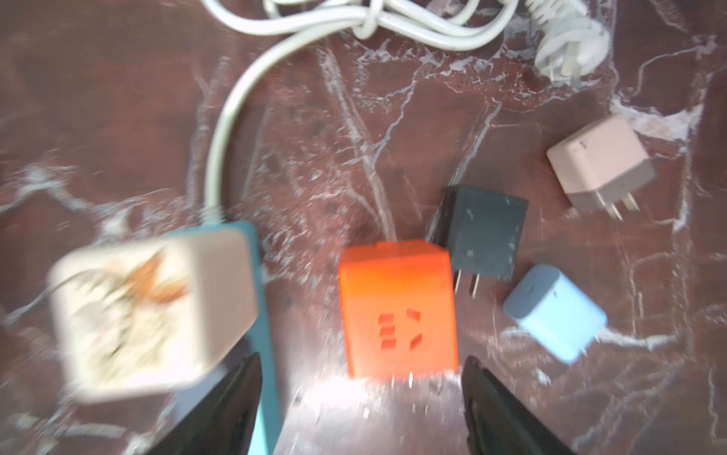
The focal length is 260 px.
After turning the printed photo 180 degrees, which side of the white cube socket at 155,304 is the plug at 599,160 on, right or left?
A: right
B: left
B
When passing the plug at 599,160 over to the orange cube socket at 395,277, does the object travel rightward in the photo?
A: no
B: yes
A
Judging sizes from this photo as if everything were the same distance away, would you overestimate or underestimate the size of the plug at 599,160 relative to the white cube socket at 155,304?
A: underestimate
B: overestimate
A
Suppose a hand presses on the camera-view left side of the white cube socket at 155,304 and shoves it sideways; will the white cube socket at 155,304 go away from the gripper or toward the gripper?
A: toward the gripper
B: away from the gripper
A
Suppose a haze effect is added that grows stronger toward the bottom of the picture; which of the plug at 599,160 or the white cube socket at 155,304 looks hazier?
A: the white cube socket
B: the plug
A
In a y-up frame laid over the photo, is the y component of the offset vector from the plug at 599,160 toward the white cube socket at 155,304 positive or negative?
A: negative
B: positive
A
